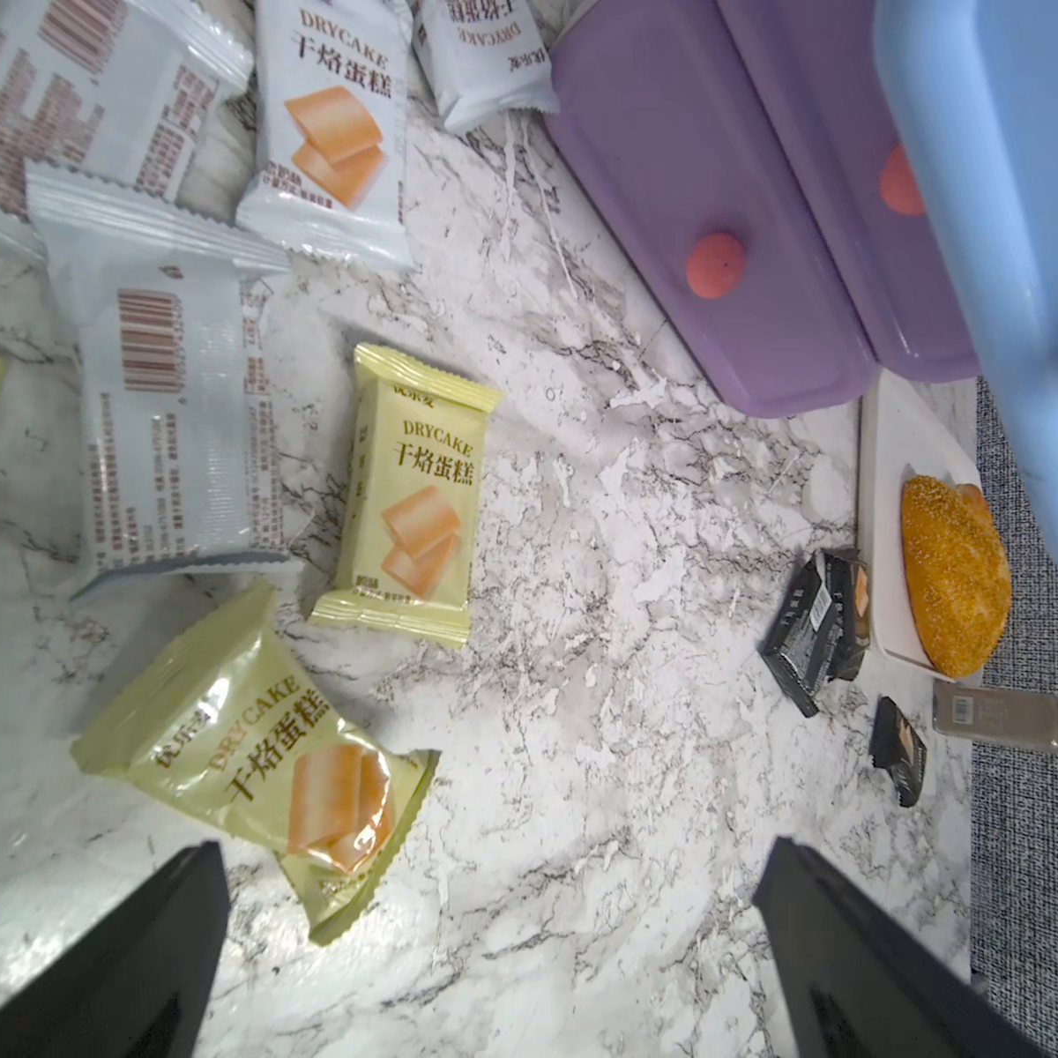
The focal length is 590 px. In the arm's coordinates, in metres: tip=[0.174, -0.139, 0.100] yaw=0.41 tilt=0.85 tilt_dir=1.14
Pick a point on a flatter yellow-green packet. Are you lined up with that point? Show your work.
Flatter yellow-green packet: pixel (223, 733)
Spot straight below the gripper: (309, 770)
Error right in the image ≈ -0.018 m
Error up in the image ≈ 0.010 m
Image right, in the arm's axes = (cos(yaw), sin(yaw)) = (cos(0.41), sin(0.41)) = (0.917, 0.399)
Image up, in the arm's axes = (-sin(yaw), cos(yaw)) = (-0.399, 0.917)
Move = error right · image right + error up · image up = -0.018 · (0.917, 0.399) + 0.010 · (-0.399, 0.917) = (-0.020, 0.002) m
Goal = tip + move = (0.174, -0.139) + (-0.020, 0.002) = (0.154, -0.137) m
Distance to move = √((-0.020)² + 0.002²) = 0.02010 m
Lined up (within 0.02 m)? 0.02010 ≥ 0.02, so no
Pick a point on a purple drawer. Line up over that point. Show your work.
Purple drawer: pixel (664, 134)
Spot straight below the gripper: (309, 770)
Error right in the image ≈ 0.129 m
Error up in the image ≈ 0.202 m
Image right, in the arm's axes = (cos(yaw), sin(yaw)) = (cos(0.41), sin(0.41)) = (0.917, 0.399)
Image up, in the arm's axes = (-sin(yaw), cos(yaw)) = (-0.399, 0.917)
Move = error right · image right + error up · image up = 0.129 · (0.917, 0.399) + 0.202 · (-0.399, 0.917) = (0.038, 0.237) m
Goal = tip + move = (0.174, -0.139) + (0.038, 0.237) = (0.212, 0.098) m
Distance to move = √(0.038² + 0.237²) = 0.240 m
Lined up to begin with (within 0.02 m)? 0.240 ≥ 0.02, so no
